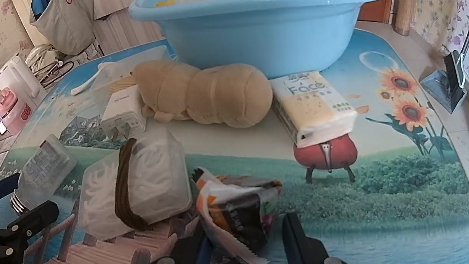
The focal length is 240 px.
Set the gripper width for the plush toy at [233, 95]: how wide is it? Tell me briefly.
Measured across, the plush toy at [233, 95] comes to 3.7 cm.
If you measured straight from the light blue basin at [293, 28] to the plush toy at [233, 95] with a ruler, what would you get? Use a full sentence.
The distance from the light blue basin at [293, 28] to the plush toy at [233, 95] is 6.3 cm.
